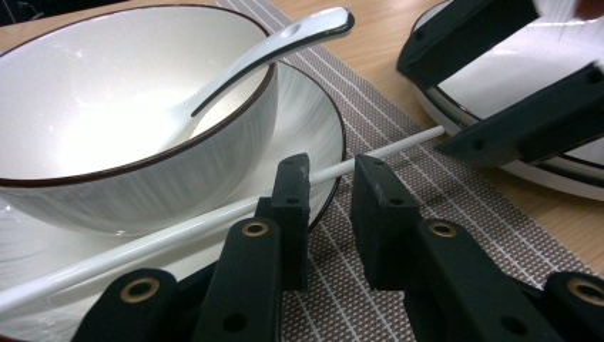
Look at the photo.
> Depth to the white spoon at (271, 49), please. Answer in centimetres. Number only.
10.6
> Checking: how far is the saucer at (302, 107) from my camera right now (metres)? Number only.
0.180
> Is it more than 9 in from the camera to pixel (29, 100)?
nope
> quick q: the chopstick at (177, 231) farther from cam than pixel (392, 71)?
nope
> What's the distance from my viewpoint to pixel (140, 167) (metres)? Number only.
0.081
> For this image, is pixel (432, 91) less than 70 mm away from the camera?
nope
